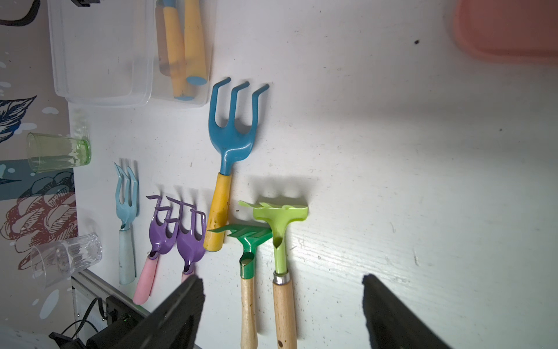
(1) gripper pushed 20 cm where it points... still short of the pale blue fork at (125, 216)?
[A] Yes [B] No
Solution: A
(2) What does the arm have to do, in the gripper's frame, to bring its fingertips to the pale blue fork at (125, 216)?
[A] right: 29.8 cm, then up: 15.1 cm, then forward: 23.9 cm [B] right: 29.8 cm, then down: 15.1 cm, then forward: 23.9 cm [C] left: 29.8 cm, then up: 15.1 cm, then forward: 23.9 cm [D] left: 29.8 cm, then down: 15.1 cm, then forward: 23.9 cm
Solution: D
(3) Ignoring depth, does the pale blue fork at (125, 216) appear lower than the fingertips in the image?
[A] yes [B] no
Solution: B
